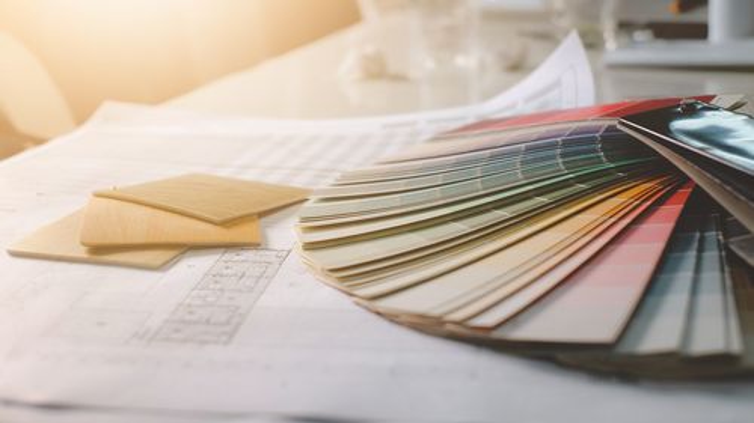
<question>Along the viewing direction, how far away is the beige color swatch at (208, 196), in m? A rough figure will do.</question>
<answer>0.64 metres, roughly.</answer>
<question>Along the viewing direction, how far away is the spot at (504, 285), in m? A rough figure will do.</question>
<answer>0.51 metres, roughly.</answer>
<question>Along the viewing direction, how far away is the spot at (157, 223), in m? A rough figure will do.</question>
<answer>0.60 metres, roughly.</answer>
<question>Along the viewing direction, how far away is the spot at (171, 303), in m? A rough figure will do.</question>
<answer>0.54 metres, roughly.</answer>
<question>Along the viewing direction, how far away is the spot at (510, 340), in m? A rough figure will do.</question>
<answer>0.48 metres, roughly.</answer>
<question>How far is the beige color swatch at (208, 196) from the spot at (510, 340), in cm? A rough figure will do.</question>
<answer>Approximately 23 centimetres.</answer>
